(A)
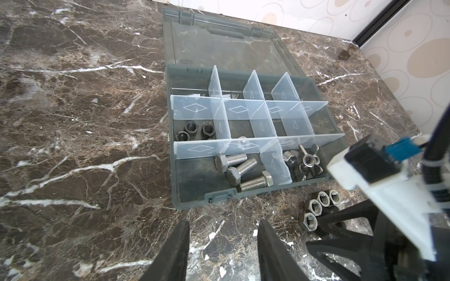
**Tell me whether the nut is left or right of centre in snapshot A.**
Right.

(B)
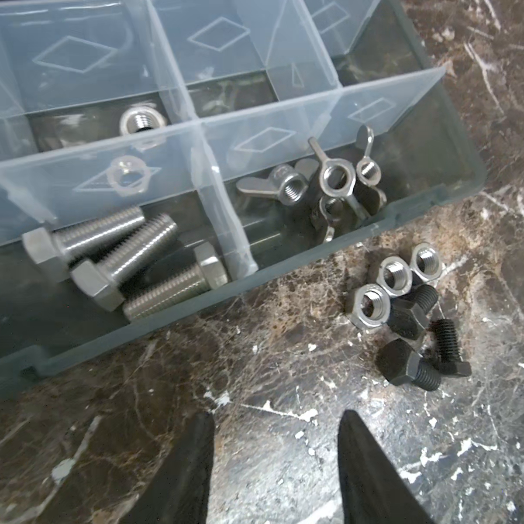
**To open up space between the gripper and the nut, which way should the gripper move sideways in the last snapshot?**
Right.

